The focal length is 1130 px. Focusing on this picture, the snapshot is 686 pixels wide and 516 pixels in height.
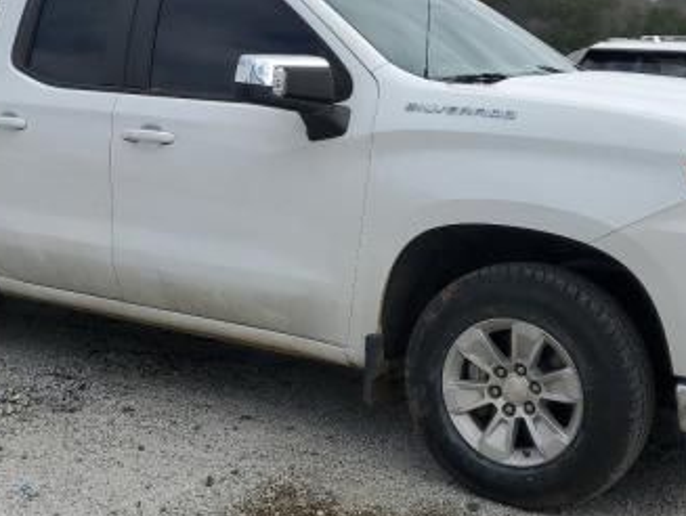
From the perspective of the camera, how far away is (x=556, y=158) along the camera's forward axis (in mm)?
3677

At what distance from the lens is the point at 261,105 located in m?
4.30

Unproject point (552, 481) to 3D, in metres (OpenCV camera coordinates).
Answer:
(0.70, 0.74, 3.79)

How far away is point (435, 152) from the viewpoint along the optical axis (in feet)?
12.9

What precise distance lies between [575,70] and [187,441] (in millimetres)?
2286

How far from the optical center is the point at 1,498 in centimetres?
397

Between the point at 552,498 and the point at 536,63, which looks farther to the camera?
the point at 536,63

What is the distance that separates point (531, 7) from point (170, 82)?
7923 mm

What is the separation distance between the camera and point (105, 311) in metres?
5.00

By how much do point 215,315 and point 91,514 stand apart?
3.38ft

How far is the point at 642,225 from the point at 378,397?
1242 mm

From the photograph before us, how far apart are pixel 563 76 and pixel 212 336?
69.2 inches

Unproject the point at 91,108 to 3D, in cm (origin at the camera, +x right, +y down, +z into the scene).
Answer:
(-107, -64, 476)

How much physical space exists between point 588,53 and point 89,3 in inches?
293

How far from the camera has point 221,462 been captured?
435 centimetres

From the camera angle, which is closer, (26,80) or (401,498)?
(401,498)

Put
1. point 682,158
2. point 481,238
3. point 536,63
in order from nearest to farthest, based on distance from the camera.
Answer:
1. point 682,158
2. point 481,238
3. point 536,63

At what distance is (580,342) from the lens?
3657mm

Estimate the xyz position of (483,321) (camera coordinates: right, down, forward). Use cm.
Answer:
(48, 22, 386)

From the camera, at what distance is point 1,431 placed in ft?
15.2

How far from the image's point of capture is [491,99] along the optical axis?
12.6 ft

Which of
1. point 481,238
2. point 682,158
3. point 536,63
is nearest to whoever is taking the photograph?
point 682,158

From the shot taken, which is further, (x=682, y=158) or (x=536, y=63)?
(x=536, y=63)
